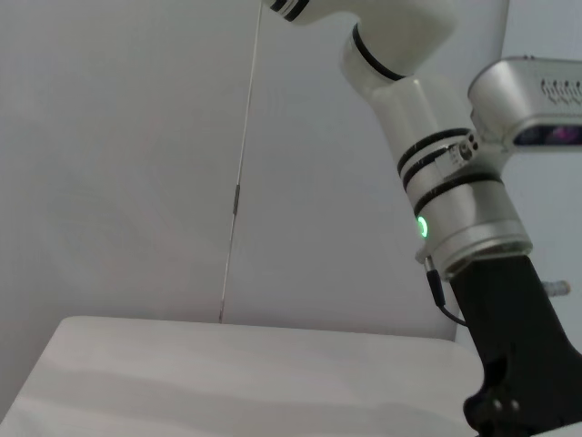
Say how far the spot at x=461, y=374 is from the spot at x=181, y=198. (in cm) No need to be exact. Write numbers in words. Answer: forty-three centimetres
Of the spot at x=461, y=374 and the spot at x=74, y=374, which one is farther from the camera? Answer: the spot at x=461, y=374
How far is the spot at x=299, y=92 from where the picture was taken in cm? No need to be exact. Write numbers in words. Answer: seventy-three centimetres
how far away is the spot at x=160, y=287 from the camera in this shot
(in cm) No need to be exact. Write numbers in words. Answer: seventy-four centimetres
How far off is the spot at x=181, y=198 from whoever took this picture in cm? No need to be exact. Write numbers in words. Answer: seventy-two centimetres
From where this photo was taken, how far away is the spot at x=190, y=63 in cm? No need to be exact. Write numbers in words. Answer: sixty-nine centimetres
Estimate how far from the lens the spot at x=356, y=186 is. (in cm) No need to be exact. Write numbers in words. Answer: seventy-eight centimetres
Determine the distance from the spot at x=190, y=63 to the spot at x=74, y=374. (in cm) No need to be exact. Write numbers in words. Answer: thirty-eight centimetres
